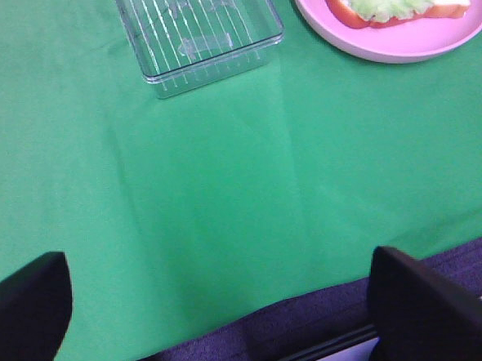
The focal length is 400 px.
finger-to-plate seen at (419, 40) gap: 0.385 m.
